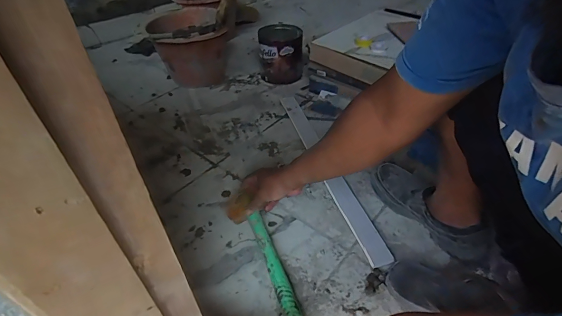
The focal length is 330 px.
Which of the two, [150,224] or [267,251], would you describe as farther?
[267,251]

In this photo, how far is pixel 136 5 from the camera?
59.82 inches

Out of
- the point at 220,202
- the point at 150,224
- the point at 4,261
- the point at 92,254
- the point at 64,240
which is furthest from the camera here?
the point at 220,202

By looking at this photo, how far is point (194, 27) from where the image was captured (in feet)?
3.761

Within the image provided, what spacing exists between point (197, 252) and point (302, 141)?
41.7cm

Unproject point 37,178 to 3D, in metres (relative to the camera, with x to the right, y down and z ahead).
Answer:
(-0.129, 0.011, 0.176)

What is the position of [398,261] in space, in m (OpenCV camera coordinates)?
(0.222, 0.195, 0.626)

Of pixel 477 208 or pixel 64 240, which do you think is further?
pixel 477 208

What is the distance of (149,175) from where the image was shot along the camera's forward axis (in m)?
0.829

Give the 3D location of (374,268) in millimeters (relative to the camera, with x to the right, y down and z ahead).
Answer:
(175, 207, 622)

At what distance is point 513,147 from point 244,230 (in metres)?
0.528

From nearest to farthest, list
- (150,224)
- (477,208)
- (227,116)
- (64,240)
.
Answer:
(64,240), (150,224), (477,208), (227,116)

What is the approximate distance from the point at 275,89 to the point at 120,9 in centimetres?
89.6

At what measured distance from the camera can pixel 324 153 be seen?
52.9 centimetres

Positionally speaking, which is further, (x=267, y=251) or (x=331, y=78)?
(x=331, y=78)

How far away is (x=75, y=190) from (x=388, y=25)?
1136 mm

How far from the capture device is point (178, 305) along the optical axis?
348mm

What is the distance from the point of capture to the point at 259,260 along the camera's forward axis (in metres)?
0.649

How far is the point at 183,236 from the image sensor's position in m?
0.696

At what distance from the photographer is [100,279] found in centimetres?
24.0

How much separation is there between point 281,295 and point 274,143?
1.488 feet

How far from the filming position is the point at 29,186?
17.5 cm

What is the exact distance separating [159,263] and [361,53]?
2.927 ft
